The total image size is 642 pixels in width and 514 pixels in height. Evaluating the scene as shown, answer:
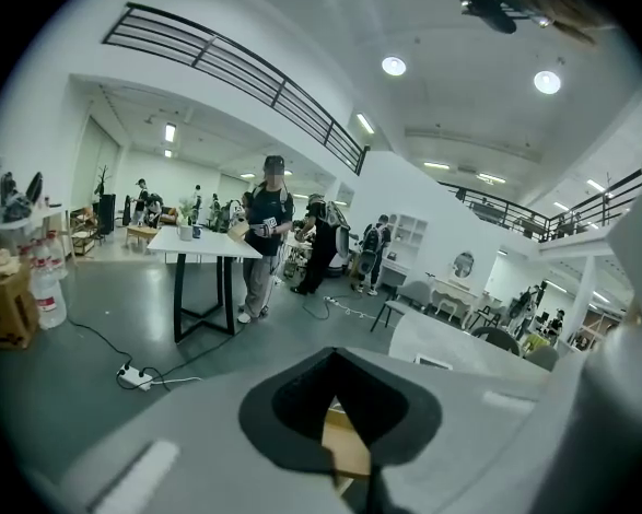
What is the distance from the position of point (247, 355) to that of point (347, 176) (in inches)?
172.51

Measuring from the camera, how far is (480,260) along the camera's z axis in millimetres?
2607

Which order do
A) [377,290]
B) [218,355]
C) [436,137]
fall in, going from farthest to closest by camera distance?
[436,137] > [377,290] > [218,355]

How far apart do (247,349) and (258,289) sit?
522 millimetres

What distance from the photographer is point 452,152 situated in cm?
489.1

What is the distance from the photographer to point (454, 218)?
9.600 feet

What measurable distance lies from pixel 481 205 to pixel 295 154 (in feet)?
17.197

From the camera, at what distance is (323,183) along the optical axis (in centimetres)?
442.0

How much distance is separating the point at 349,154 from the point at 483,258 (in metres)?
4.184

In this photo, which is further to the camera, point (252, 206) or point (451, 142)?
point (451, 142)

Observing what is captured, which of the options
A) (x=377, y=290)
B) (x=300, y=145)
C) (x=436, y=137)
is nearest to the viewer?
(x=300, y=145)

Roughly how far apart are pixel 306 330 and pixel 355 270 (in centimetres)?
253.4

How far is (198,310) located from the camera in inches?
52.89

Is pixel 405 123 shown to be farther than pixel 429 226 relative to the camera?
Yes

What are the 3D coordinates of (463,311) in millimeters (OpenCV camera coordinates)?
(2900, 1080, 2600)

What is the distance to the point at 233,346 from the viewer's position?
3.608ft

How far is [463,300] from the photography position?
8.405 ft

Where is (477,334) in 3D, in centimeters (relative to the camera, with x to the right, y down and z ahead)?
(158.4, 76.9, 116.5)

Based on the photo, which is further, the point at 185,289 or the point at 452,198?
the point at 452,198

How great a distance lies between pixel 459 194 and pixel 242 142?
607.9cm

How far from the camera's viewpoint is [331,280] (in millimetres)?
3338

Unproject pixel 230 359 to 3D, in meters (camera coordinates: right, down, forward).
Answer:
(-0.651, 0.707, 0.972)

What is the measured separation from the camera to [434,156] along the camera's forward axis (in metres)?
5.728
